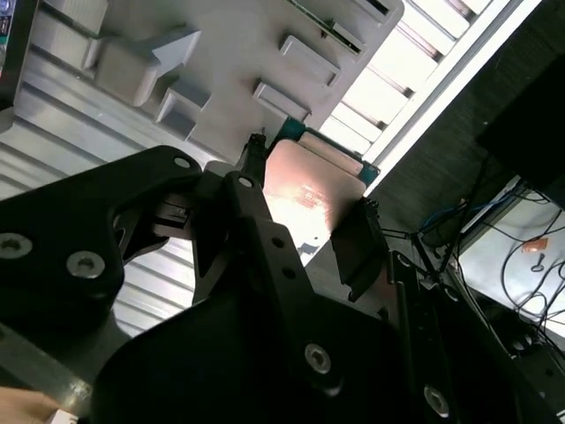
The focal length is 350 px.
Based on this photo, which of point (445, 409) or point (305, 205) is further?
point (305, 205)

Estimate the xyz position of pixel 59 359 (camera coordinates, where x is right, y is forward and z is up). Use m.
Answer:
(-0.035, 0.055, -0.024)

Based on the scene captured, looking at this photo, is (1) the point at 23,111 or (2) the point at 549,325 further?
(2) the point at 549,325

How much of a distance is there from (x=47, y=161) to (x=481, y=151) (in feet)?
4.41

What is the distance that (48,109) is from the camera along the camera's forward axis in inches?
13.94

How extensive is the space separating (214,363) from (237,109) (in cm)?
31.3

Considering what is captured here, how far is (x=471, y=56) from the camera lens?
0.32m

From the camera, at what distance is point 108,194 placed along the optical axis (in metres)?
0.08

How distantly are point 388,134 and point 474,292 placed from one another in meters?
1.46

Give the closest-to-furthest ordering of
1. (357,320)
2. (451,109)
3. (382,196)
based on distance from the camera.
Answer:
1. (357,320)
2. (451,109)
3. (382,196)

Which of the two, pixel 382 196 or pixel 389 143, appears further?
pixel 382 196

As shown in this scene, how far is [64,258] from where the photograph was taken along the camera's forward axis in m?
0.06

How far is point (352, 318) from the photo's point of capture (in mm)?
84

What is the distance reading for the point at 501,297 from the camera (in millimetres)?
1480

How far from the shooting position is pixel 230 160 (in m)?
0.38

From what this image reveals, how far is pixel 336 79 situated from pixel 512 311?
1702 mm

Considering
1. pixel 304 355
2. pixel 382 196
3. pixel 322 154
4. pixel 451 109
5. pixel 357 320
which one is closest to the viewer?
pixel 304 355

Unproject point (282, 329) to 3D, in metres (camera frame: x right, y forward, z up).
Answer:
(0.000, 0.065, -0.022)

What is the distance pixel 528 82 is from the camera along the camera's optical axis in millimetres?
1136

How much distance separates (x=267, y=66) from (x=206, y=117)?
7.9 centimetres

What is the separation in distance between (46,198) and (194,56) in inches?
11.26

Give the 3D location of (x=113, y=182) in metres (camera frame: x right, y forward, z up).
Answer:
(-0.041, 0.086, 0.007)

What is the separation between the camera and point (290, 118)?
5.22 inches
